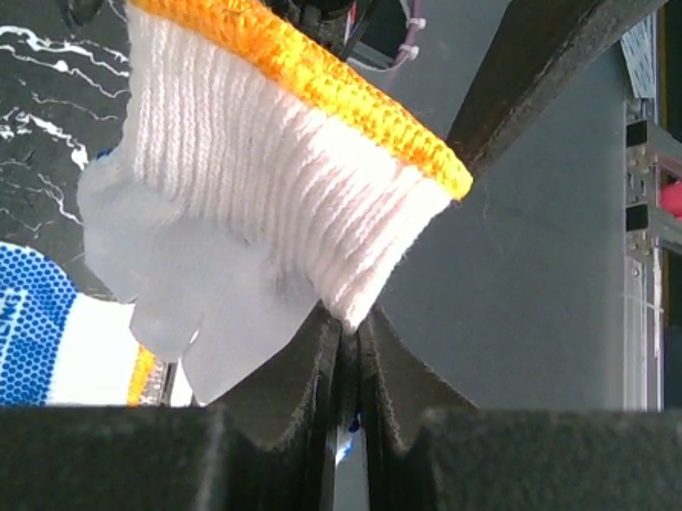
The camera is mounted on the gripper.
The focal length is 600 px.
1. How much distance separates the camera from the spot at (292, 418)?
around 3.0 inches
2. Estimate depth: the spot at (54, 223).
around 13.7 inches
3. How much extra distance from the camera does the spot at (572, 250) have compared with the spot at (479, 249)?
around 3.4 inches
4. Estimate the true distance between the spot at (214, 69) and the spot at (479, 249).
around 18.5 inches
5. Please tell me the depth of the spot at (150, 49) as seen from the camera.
around 4.4 inches
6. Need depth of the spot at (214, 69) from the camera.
around 4.3 inches
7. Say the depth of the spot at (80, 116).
around 14.3 inches
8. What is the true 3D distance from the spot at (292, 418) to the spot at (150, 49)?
around 3.0 inches
